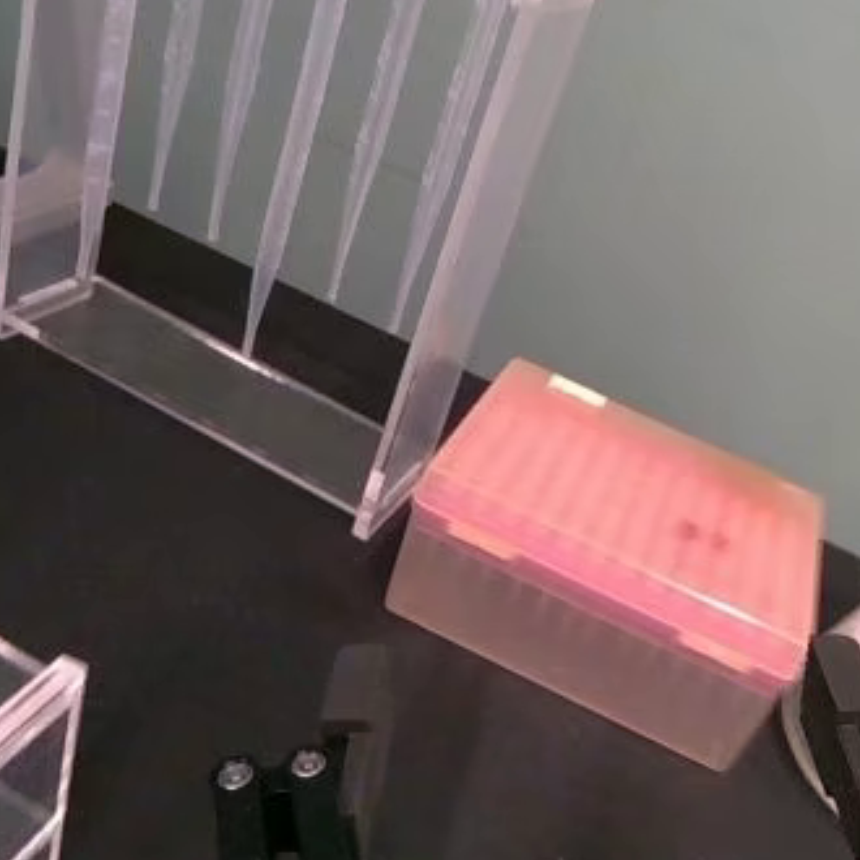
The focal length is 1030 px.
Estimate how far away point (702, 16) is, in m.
0.637
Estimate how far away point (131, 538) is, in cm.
30.1
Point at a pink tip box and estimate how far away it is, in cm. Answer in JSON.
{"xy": [592, 548], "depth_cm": 27.8}
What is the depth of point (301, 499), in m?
0.337
